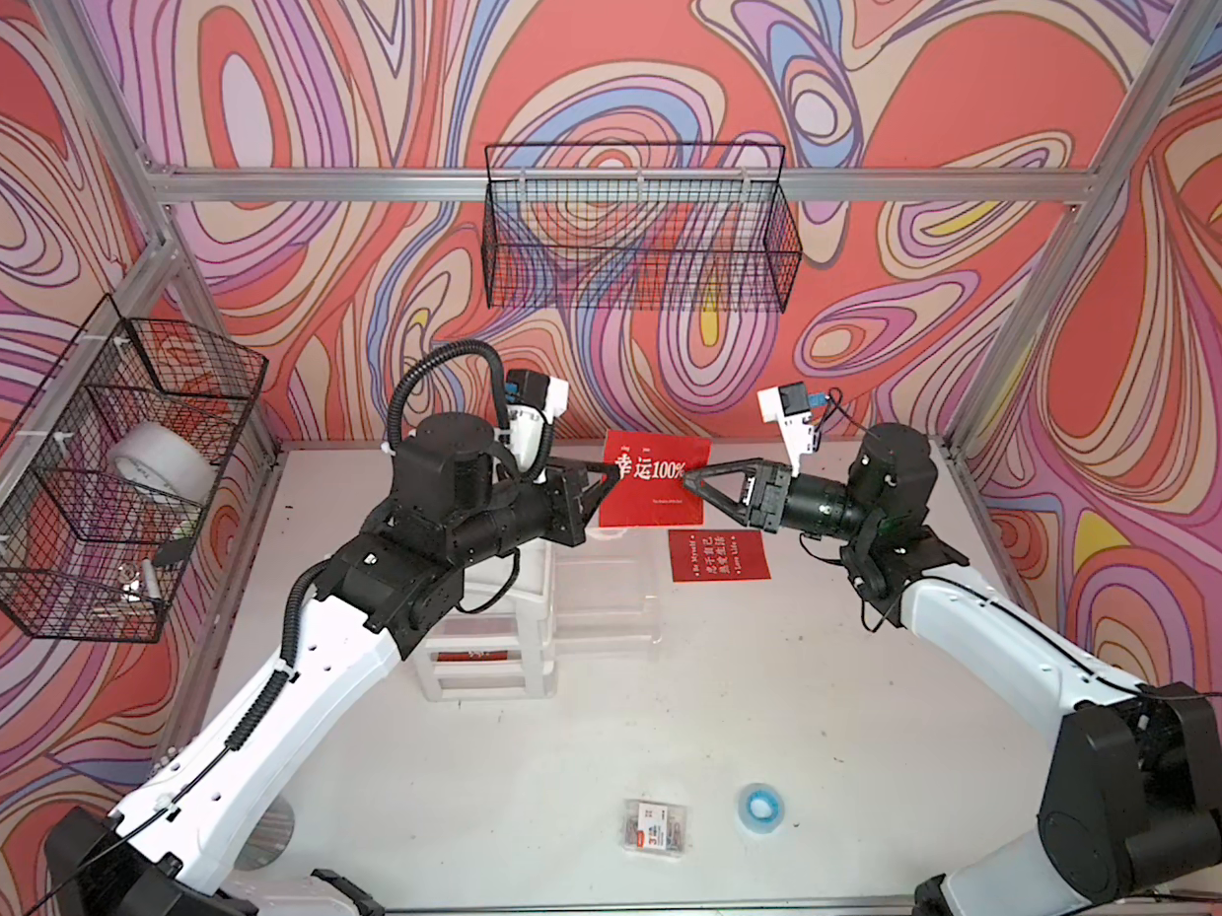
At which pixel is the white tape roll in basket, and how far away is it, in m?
(144, 453), 0.767 m
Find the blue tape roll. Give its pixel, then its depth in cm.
(762, 807), 85.1 cm
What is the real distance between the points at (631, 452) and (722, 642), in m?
0.42
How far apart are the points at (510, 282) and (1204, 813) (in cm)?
93.9
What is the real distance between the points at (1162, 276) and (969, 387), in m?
0.37
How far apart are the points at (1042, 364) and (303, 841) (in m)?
1.18
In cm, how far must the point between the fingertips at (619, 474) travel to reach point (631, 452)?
2.6
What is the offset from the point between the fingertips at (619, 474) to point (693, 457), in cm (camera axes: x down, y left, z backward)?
-2.3, -8.2, -7.6
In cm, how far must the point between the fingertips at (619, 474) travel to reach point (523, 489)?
12.0
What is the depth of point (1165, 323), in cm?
82.3
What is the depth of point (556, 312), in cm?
108.1
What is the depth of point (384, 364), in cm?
115.0
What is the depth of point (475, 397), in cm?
119.9
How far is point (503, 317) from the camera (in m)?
1.09
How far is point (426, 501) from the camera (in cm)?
51.2
